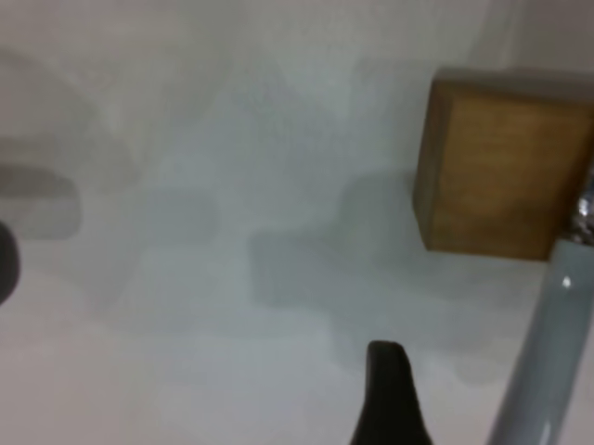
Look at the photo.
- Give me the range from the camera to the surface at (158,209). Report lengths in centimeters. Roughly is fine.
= 15
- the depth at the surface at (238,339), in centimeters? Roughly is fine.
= 16
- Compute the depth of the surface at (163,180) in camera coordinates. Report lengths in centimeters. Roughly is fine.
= 14
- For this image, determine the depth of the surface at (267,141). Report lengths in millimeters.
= 138
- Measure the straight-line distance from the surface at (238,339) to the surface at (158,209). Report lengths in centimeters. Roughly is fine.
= 4
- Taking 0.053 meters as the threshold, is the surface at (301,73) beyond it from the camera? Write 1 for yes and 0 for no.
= 1
